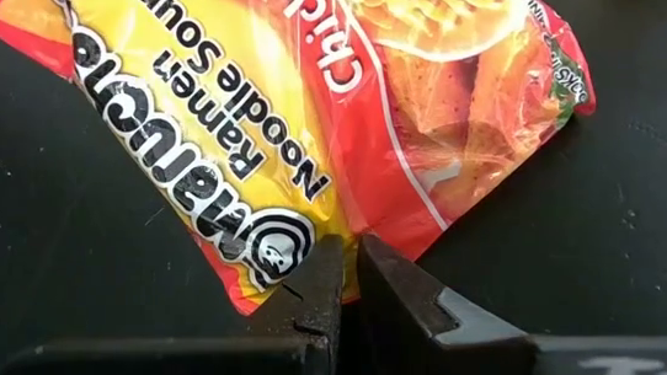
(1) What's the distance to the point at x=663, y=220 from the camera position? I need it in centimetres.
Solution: Roughly 8.5 cm from the viewpoint.
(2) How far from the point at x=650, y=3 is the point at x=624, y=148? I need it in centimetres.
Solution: Approximately 4.3 cm.
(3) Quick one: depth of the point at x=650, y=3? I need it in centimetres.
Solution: That's 10.4 cm.
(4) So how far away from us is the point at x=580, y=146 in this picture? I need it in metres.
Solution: Somewhere near 0.089 m.
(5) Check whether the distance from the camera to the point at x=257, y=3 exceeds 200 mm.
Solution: no
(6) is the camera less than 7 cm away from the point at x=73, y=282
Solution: no
